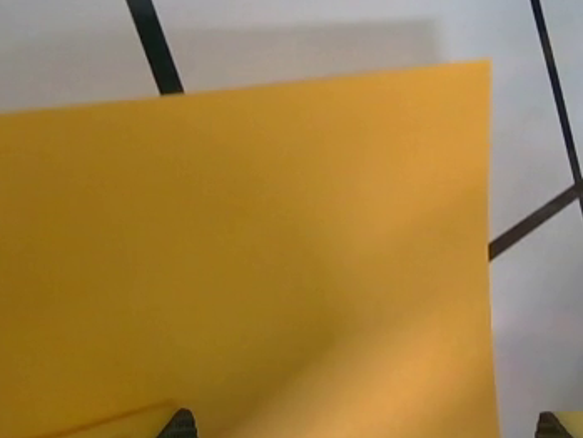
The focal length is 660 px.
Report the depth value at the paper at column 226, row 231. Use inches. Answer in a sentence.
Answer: The distance from the camera to the paper at column 226, row 231 is 4.1 inches.
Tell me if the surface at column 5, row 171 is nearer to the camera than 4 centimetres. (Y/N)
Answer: N
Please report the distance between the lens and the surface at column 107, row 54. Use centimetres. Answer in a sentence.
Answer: In camera coordinates, the surface at column 107, row 54 has a depth of 9.6 centimetres.
